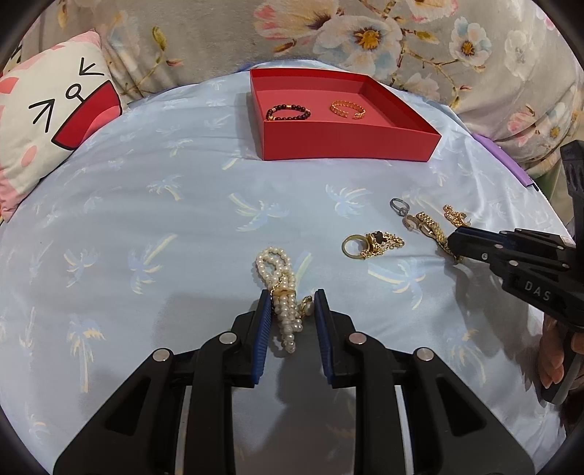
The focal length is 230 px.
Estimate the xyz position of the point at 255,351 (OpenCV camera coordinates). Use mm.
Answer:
(-13, 41, 73)

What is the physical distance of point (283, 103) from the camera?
1.068 feet

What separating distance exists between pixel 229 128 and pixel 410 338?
0.32 metres

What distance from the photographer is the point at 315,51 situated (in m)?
0.39

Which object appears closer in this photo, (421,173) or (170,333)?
(170,333)

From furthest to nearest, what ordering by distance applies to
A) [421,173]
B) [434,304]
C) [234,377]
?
1. [421,173]
2. [434,304]
3. [234,377]

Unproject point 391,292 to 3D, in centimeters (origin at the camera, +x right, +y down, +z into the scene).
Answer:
(6.7, 3.7, 13.8)

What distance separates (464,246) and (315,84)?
390 mm

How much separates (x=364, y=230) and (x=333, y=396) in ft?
0.41

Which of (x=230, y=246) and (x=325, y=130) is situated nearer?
(x=230, y=246)

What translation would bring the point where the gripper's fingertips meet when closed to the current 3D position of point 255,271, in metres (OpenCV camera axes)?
(-0.023, -0.013, 0.010)

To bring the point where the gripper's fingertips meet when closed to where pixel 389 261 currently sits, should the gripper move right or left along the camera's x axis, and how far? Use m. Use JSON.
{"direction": "right", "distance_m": 0.073}

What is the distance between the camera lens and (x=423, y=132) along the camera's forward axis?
226mm

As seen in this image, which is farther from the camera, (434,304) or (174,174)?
(174,174)

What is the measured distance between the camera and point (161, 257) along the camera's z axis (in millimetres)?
140

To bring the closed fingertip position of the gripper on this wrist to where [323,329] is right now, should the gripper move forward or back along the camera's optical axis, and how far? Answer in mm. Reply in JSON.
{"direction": "back", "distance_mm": 45}

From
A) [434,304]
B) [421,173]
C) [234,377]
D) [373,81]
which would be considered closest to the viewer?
[234,377]

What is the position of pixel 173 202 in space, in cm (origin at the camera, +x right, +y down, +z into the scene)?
(-10.4, -3.0, 17.7)

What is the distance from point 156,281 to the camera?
12.8cm

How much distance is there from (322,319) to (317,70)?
0.43 meters

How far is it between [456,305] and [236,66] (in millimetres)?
584

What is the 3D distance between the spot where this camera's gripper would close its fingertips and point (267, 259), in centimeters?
3.0

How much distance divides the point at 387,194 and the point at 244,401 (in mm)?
212

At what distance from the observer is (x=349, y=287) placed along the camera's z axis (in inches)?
5.46

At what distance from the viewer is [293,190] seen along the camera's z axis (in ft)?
0.65

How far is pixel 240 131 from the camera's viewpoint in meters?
0.28

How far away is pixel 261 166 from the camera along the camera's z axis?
221mm
